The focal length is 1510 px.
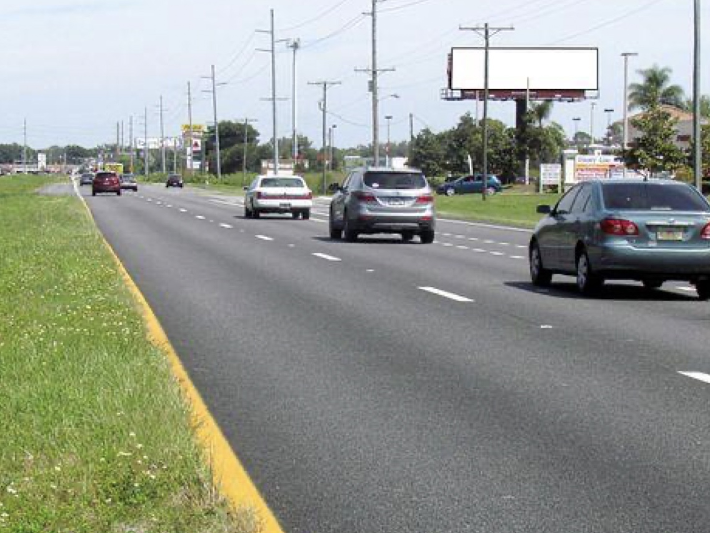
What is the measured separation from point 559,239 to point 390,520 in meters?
13.8

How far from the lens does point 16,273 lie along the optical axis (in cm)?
2026

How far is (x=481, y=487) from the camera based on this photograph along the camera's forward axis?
7583 millimetres

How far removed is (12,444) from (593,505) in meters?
2.98

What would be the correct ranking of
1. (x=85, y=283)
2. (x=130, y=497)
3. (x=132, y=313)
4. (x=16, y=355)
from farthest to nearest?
1. (x=85, y=283)
2. (x=132, y=313)
3. (x=16, y=355)
4. (x=130, y=497)

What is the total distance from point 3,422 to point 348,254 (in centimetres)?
2005

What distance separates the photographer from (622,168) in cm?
7686

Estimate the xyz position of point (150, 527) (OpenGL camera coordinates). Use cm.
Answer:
(-85, -108, -627)

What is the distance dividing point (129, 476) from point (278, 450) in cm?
164

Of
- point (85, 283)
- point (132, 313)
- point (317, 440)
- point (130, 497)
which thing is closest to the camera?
point (130, 497)

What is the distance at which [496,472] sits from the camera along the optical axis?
7.94 m

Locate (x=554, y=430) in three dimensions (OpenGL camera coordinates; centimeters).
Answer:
(121, -99, -921)

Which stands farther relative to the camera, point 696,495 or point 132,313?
point 132,313

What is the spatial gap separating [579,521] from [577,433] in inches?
89.0

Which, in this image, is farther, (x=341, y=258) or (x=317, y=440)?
(x=341, y=258)

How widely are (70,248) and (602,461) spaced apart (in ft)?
64.7

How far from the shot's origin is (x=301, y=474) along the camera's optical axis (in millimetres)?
7896

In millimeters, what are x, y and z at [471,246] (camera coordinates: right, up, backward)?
(2532, 441, -32927)

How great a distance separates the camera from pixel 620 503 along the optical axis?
284 inches

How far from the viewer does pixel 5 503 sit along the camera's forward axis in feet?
21.6

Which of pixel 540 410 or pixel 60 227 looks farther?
pixel 60 227

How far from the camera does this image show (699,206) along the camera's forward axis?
19.2 metres

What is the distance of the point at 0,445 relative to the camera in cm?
783
